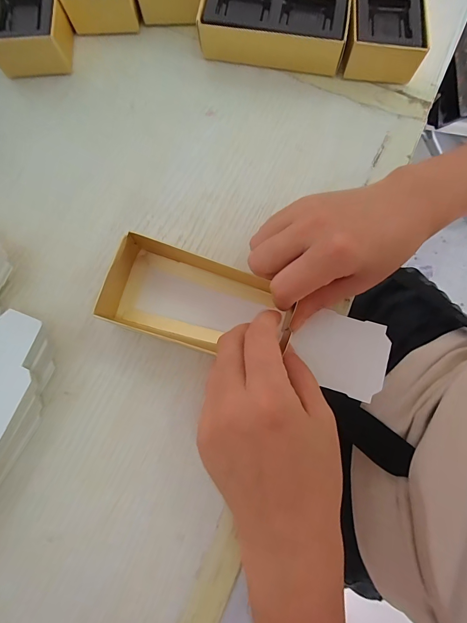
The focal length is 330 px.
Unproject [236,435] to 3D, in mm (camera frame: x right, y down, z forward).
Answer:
(1, 56, 154)

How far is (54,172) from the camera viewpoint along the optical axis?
0.874 ft

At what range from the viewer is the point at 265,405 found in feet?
0.496

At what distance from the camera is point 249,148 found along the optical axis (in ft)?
0.861

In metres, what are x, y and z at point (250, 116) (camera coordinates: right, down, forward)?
(0.014, -0.164, 0.268)

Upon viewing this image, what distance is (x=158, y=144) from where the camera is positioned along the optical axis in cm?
26.3

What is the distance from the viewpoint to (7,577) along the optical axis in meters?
0.199

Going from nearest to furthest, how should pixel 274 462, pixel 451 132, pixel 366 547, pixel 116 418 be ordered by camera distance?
1. pixel 274 462
2. pixel 116 418
3. pixel 366 547
4. pixel 451 132

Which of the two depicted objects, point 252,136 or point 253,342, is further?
point 252,136

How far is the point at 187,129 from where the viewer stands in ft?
0.867

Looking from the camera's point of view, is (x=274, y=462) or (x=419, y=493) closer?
(x=274, y=462)

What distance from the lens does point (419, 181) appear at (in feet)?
0.643

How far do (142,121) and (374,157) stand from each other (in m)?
0.191

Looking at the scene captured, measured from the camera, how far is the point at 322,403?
186 millimetres

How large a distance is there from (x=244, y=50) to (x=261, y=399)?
0.276 m

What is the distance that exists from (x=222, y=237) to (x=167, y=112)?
0.122 m

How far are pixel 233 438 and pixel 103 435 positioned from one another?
10.6cm

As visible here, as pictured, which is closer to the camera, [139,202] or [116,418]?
[116,418]

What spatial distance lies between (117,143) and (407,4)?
0.846ft

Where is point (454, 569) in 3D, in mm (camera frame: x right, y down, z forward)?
(138, 161, 210)

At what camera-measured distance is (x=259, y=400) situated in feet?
0.497

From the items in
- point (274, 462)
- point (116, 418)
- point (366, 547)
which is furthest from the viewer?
point (366, 547)

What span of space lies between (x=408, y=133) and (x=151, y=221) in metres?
0.217
